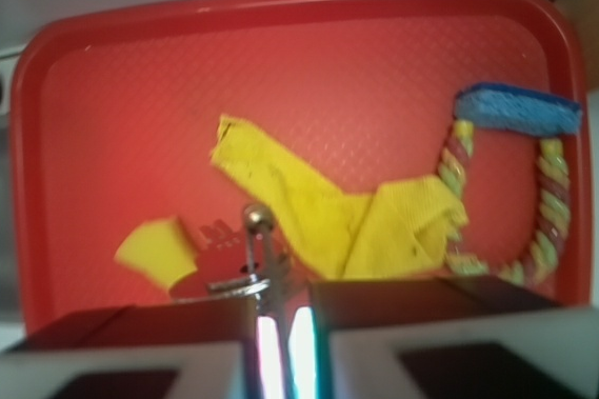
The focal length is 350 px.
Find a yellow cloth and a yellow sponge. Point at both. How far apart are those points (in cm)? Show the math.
Yellow cloth: at (325, 215), depth ≈ 22.3 cm
Yellow sponge: at (156, 251), depth ≈ 21.9 cm
Difference in the image plane ≈ 11.0 cm
Depth difference = 22.3 − 21.9 = 0.4 cm
Total distance = √(difference in the image plane² + depth difference²) = √(11.0² + 0.4²) = 11.0 cm
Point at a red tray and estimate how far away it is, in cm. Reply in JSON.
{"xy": [105, 103], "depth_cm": 25.4}
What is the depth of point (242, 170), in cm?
23.6
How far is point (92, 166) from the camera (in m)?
0.256
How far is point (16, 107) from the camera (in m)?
0.249
